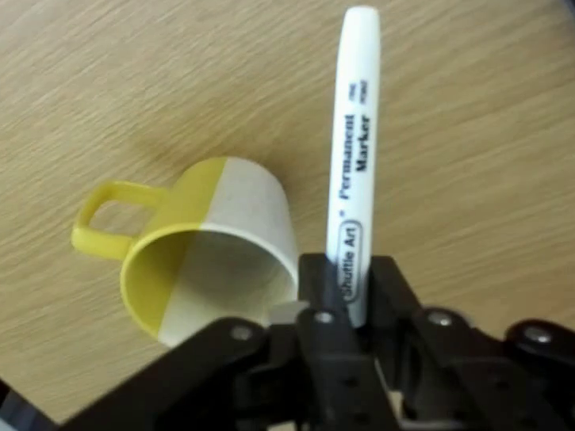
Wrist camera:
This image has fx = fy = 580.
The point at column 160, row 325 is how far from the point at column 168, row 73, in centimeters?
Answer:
14.8 cm
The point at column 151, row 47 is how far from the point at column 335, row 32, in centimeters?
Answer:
10.5 cm
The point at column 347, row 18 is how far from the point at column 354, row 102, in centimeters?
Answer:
2.2 cm
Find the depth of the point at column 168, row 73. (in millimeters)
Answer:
341 mm
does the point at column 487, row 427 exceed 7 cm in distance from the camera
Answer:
yes
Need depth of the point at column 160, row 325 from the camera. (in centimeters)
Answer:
33.4 cm
